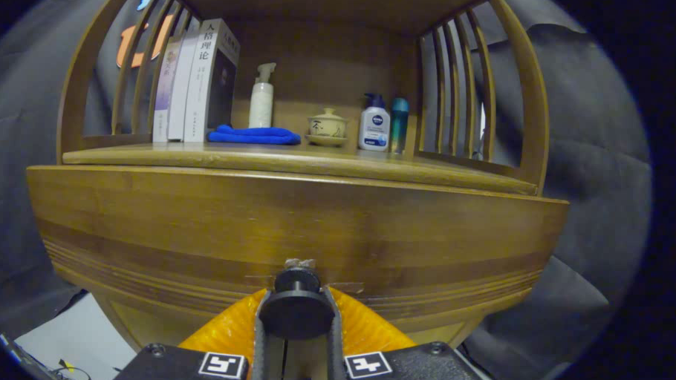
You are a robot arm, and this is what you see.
Question: Who is nearer to the camera, the white-and-blue bottle at column 374, row 125 or the round black knob at column 296, row 309?
Answer: round black knob

Question: Depth check: is the white pump bottle at column 261, row 97 in front of the point at column 414, row 277 from the camera's point of view?
Answer: No

Question: Tell me the distance between the camera and the wooden countertop at column 413, row 168. [millimeters] Number only.
Answer: 156

Question: For this image, is the camera closer to the point at column 393, row 72 or not, when compared with the point at column 211, row 309?
Answer: No

Question: Not the pixel distance, the real one: how far is the round black knob at column 296, row 309 from the white-and-blue bottle at column 374, row 125, in millimeters? Number only.
Answer: 489

Question: What's the spatial distance between the point at column 333, row 247 and the point at column 273, row 244, in millimeters? Number only.
Answer: 38

Question: quick check: the point at column 398, row 308 or the point at column 273, row 244 closer to cam?
Answer: point at column 273, row 244

Question: what depth is the point at column 335, row 208 at
[millimeters] Number only.
Answer: 142

